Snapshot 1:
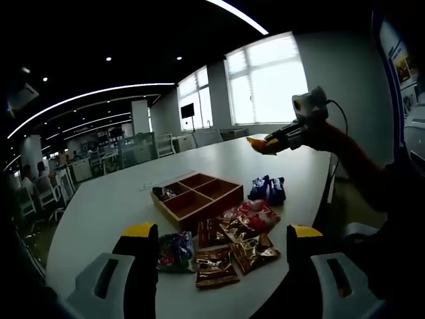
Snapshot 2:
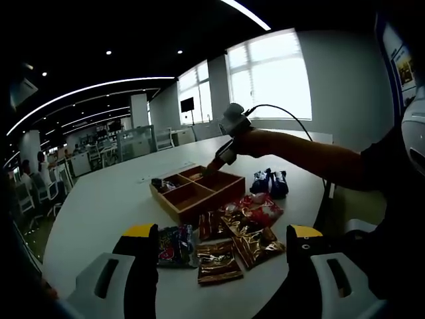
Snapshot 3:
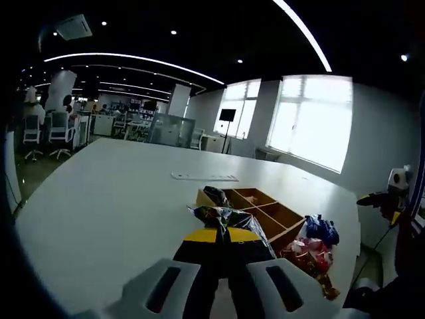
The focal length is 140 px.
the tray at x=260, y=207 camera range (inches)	12.5
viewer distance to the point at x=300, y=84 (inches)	88.4
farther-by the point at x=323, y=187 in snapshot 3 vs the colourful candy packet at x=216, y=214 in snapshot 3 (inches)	33.0
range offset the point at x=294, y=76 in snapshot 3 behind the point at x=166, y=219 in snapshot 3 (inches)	82.0
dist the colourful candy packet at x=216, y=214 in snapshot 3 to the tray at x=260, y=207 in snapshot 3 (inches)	9.2
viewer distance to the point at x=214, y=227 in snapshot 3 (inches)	4.1
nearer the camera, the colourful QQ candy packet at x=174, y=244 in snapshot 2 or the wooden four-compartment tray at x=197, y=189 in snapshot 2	colourful QQ candy packet
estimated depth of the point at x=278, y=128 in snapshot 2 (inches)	90.7
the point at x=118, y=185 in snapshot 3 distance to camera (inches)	11.6
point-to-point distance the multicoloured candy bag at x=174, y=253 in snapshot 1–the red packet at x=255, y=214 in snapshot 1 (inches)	7.2
